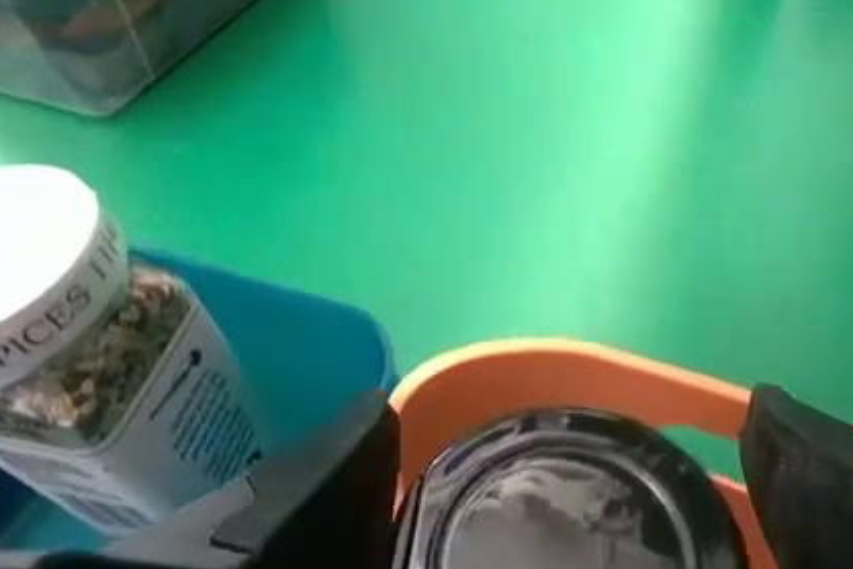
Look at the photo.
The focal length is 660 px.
Q1. alignment move for the white-topped jar, in cm? Roughly is fine. Just the number. Positive means right and up.
A1. (-9, 1)

